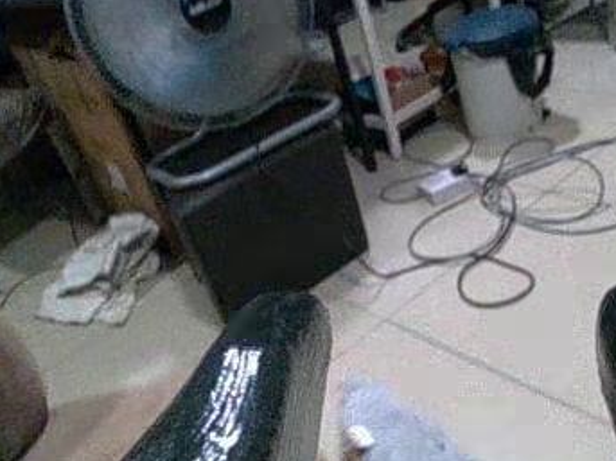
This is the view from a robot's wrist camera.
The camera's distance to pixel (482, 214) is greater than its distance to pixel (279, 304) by 1.51 m.
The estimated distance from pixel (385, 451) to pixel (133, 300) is 1.13 m.
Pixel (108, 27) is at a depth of 1.33 m.
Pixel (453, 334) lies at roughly 1.30 m from the camera.
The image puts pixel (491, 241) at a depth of 1.51 m.
